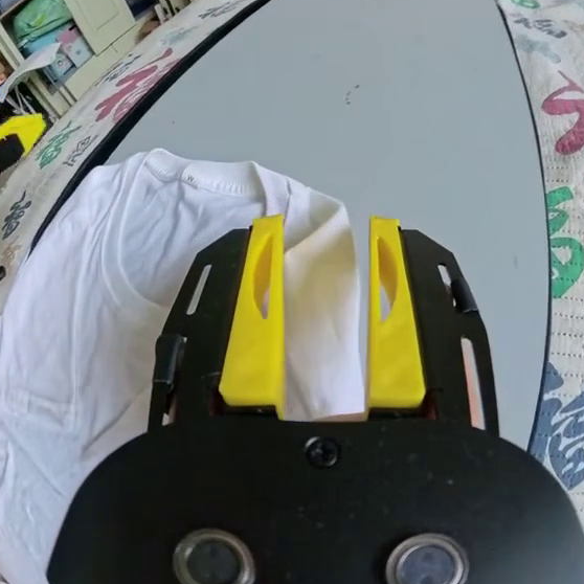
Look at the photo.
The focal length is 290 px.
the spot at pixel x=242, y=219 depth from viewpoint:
0.223 meters
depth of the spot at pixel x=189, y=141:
0.301 meters
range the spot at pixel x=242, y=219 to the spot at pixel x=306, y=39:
0.346 meters
